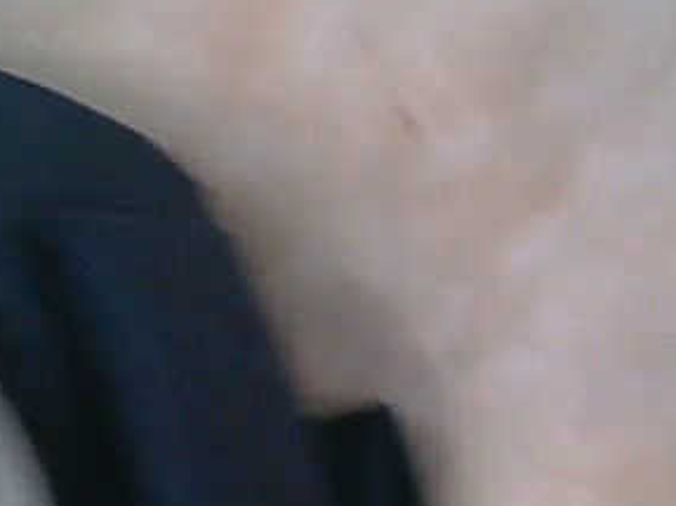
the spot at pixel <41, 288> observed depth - 16.3 centimeters
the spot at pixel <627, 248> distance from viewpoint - 18.3 centimeters
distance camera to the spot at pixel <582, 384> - 18.2 centimeters
